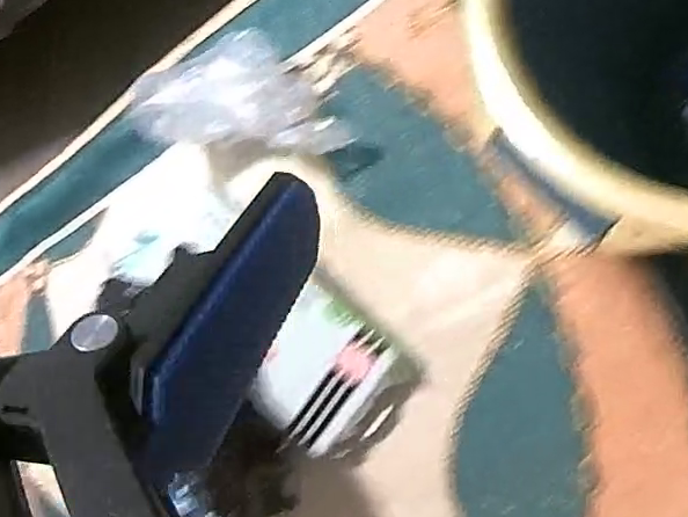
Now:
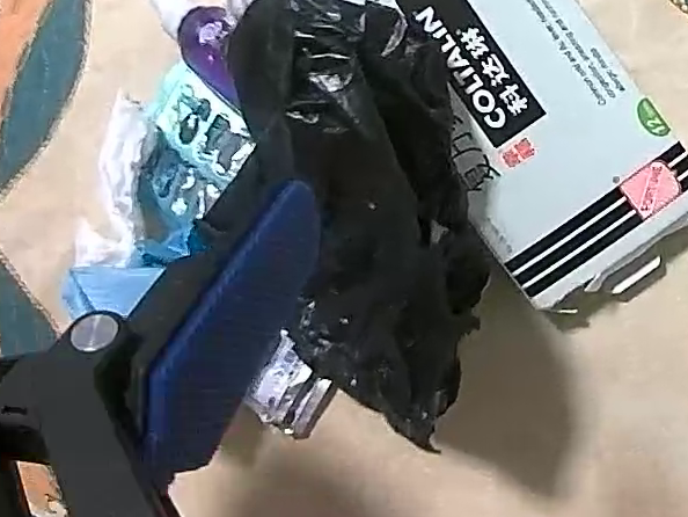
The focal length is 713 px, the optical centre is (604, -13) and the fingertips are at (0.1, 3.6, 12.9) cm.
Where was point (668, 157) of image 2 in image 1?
[357, 339]
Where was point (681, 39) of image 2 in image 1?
[368, 245]
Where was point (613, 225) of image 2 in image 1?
[341, 392]
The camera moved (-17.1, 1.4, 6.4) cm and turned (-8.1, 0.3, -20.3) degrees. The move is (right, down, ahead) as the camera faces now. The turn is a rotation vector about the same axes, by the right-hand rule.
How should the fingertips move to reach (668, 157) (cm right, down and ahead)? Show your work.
Match in image 1: (357, 339)
Lens distortion: too large to triangulate
Depth by eye: about 22.5 cm
Right of the camera: about 2.1 cm
Down from the camera: about 5.5 cm
From the fingertips = (right, down, depth) - fingertips = (2.1, 5.5, 22.5) - (0.1, 3.6, 12.9) = (2.0, 1.9, 9.6) cm
Would the fingertips close on that exact spot? no
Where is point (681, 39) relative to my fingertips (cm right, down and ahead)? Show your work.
Match in image 1: (368, 245)
Lens distortion: too large to triangulate
Depth by eye: about 26.2 cm
Right of the camera = (x - centre x) * depth / focal length = (681 - 604) * 26.2 / 713 = 2.8 cm
Down from the camera = (y - centre y) * depth / focal length = (39 - (-13)) * 26.2 / 713 = 1.9 cm
From the fingertips = (right, down, depth) - fingertips = (2.8, 1.9, 26.2) - (0.1, 3.6, 12.9) = (2.7, -1.7, 13.3) cm
Would the fingertips close on that exact spot? no
